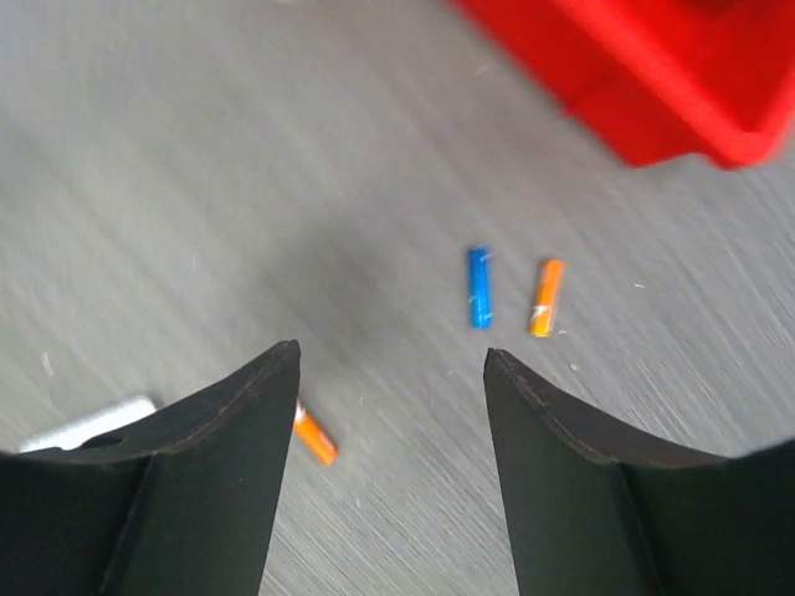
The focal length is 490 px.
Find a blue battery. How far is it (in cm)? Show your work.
Pixel: (478, 253)
Edge pixels: (479, 246), (481, 328)
Apparent span = sqrt((481 - 479)^2 + (328 - 246)^2) = 82 px
Real span ≈ 4.3 cm
Depth = focal length * real span / apparent span = 490 * 4.3 / 82 = 25.7 cm
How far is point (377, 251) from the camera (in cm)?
24.9
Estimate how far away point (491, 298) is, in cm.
26.2
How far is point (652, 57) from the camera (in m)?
0.20
